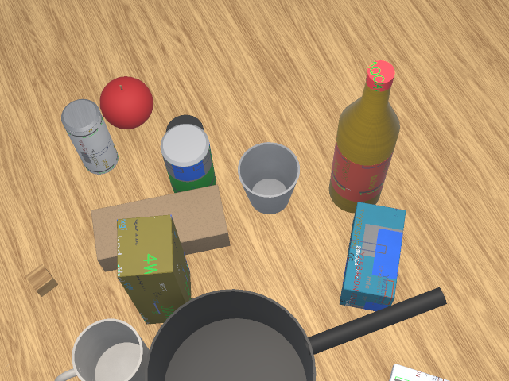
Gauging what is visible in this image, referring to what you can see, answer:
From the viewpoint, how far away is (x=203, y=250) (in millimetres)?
1025

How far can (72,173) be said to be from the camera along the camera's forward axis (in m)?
1.089

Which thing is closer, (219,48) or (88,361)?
(88,361)

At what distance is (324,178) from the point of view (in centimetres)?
107.3

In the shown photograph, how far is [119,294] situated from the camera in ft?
3.296

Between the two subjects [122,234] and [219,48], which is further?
[219,48]

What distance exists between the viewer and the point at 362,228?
96.1 cm

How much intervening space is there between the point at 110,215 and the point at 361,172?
0.351 m

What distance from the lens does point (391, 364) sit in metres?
0.952

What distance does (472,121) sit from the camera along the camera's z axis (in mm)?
1108

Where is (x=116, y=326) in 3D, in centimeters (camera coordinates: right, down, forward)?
(-17.2, 17.0, 89.7)

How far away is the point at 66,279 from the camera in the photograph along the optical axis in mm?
1017

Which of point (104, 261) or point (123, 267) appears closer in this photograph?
point (123, 267)

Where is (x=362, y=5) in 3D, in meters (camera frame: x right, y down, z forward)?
(0.181, -0.310, 1.211)

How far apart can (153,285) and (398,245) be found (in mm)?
327

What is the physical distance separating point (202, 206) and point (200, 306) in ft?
0.517

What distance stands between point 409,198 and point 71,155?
1.683 feet

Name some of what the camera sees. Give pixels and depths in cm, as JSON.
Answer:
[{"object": "can", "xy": [90, 136], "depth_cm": 98.4}]
